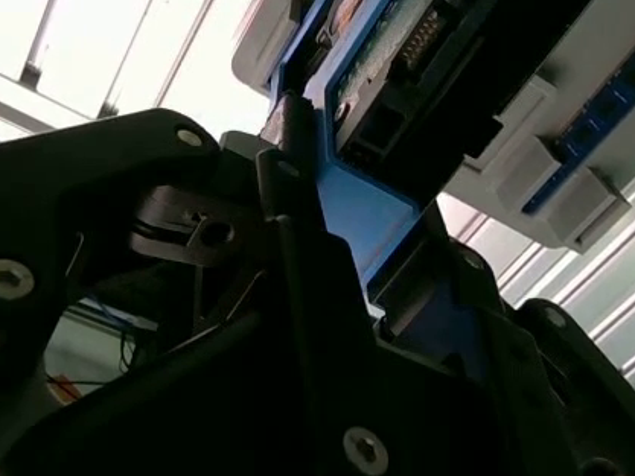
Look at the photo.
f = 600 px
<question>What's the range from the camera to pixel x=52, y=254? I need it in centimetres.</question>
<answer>7.3 cm.</answer>
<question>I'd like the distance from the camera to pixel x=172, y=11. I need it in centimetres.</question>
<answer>26.6 cm.</answer>
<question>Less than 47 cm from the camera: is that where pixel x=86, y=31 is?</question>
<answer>Yes.</answer>
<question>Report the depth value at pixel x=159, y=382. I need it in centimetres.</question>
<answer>7.0 cm.</answer>
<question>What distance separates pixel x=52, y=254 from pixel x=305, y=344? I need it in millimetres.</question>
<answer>33 mm.</answer>
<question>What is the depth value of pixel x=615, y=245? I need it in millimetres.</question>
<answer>345 mm.</answer>
